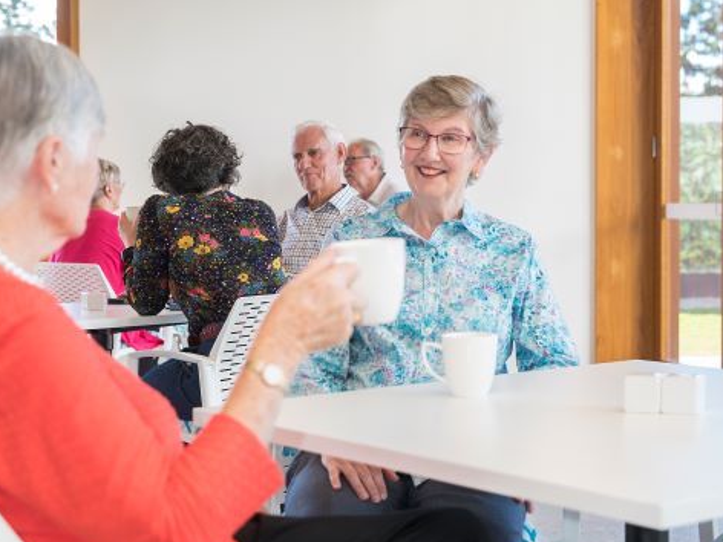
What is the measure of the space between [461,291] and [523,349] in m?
0.17

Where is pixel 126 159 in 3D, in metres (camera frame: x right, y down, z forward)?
(-1.21, -0.57, 6.74)

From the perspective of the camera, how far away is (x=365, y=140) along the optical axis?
20.6 ft

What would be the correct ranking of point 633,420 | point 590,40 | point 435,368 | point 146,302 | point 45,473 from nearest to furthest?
point 45,473, point 633,420, point 435,368, point 146,302, point 590,40

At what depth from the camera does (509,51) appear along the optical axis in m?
6.44

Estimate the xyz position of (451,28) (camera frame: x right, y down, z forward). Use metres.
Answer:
(0.44, -1.20, 6.52)

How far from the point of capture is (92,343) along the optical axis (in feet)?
4.53

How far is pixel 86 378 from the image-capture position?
1264 millimetres

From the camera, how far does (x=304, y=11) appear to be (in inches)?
261

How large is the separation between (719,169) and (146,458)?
4.50 meters

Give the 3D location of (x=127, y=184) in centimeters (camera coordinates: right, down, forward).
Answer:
(-120, -44, 673)

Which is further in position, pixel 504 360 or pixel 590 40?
pixel 590 40

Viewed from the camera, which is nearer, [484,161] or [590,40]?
[484,161]

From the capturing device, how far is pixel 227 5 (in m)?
6.67

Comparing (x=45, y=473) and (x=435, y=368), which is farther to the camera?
(x=435, y=368)

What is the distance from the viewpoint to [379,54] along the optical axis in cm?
658

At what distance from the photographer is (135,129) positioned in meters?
6.73

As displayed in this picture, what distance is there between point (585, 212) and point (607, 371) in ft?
13.5

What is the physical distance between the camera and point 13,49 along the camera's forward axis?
137 centimetres

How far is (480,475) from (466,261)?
3.43 feet

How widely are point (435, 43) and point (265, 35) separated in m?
0.86

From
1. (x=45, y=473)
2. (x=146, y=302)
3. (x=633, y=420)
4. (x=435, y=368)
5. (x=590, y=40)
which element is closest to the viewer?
(x=45, y=473)

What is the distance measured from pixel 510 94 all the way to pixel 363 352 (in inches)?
165
